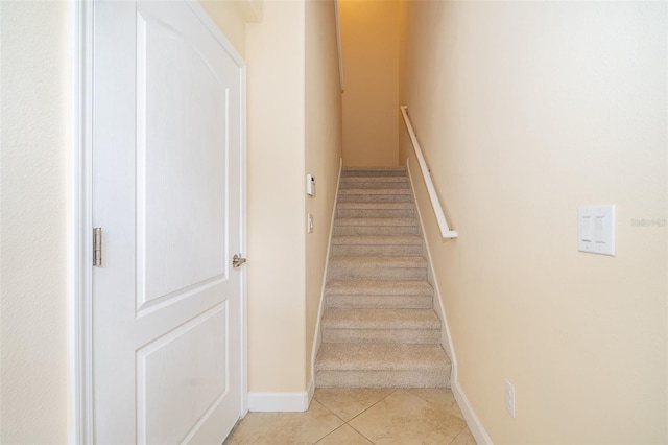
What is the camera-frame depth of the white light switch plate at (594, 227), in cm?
70.6
